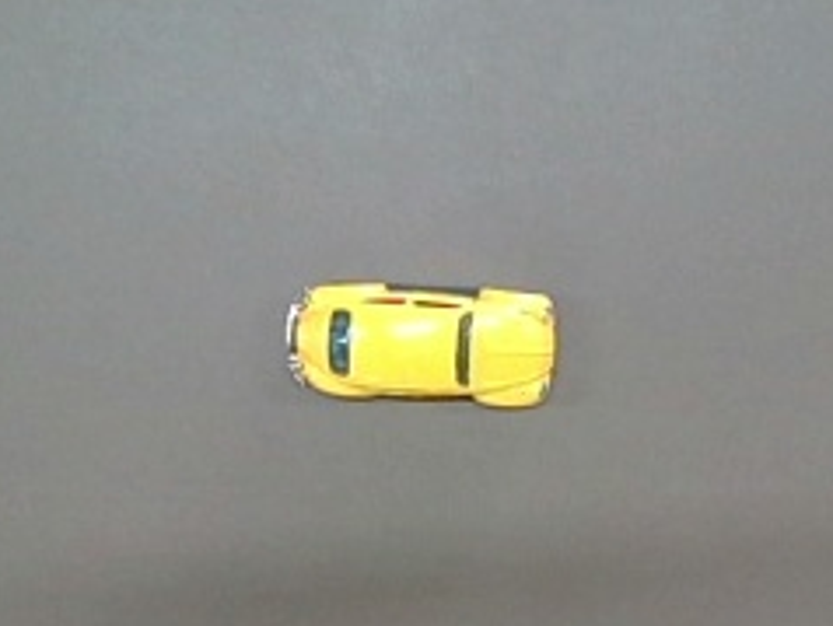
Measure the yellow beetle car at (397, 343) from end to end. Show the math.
Real size ≈ 10.8 cm
Edge pixels: (287, 339), (553, 350)
Size in the image = √((553 − 287)² + (350 − 339)²) = 266 px
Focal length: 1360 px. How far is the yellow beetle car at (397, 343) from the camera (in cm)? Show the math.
Depth = focal length × real size ÷ size in the image = 1360 × 10.8 ÷ 266 = 55.2 cm
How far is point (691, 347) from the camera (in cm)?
57.4
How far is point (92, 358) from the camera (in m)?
0.568
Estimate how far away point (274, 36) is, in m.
0.543
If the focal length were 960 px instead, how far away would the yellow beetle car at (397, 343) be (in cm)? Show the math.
Depth = focal length × real size ÷ size in the image = 960 × 10.8 ÷ 266 = 39.0 cm
